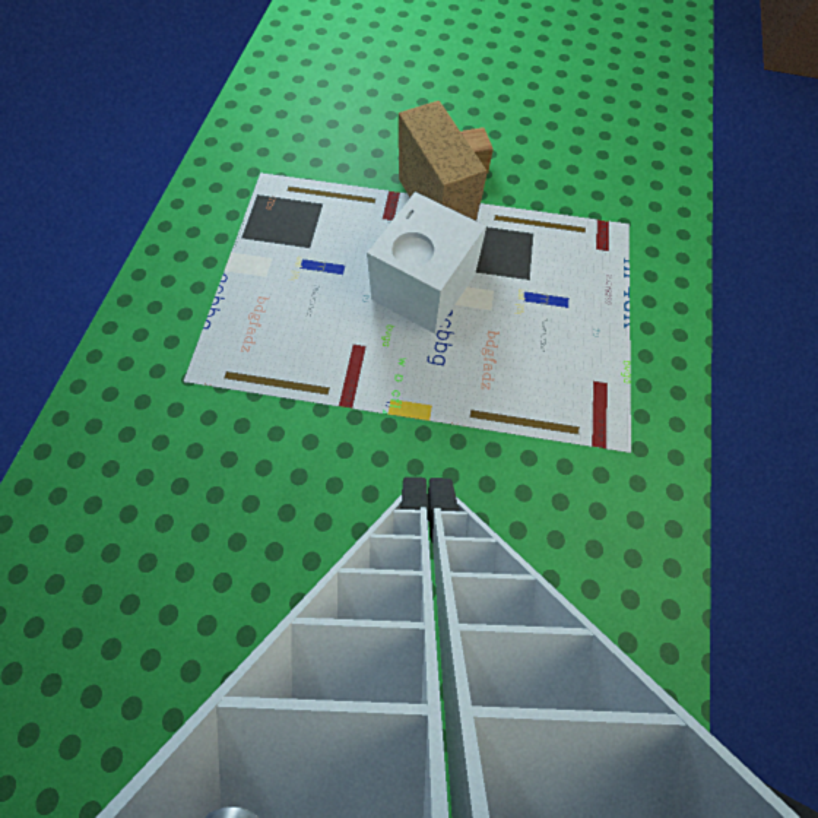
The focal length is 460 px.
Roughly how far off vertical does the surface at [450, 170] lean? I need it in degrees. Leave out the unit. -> 90
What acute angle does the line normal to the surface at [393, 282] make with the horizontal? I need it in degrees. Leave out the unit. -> 0
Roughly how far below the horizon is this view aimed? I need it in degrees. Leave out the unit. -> 69
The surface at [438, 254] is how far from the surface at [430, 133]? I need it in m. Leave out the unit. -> 0.139
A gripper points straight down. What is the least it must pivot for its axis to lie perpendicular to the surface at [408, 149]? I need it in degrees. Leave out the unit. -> 90
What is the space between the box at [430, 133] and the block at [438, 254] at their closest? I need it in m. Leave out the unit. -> 0.013
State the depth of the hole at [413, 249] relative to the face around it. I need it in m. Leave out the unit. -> 0.007
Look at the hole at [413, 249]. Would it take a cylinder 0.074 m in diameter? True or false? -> False
